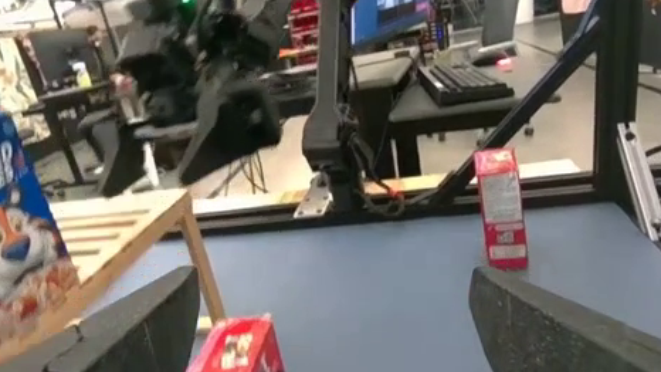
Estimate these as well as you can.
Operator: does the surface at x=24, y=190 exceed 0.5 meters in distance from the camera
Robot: no
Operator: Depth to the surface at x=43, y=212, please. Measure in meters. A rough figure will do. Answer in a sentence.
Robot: The distance between the lens and the surface at x=43, y=212 is 0.28 meters.
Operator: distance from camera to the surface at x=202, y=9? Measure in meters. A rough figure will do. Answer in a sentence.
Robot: The scene depth at the surface at x=202, y=9 is 0.43 meters.
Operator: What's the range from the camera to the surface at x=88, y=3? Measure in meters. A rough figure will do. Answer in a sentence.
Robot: From the viewpoint of this photo, the surface at x=88, y=3 is 4.99 meters away.
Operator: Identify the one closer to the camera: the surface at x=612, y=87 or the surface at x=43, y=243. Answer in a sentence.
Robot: The surface at x=612, y=87 and the surface at x=43, y=243 differ in depth, and the closer of them is the surface at x=43, y=243.
